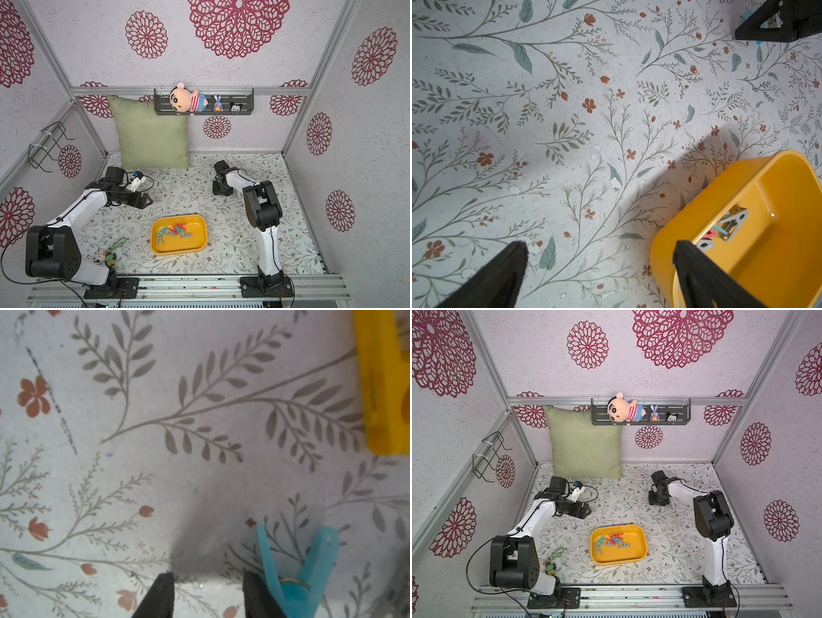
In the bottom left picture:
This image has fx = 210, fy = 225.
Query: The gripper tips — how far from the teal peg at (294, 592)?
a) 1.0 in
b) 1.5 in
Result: b
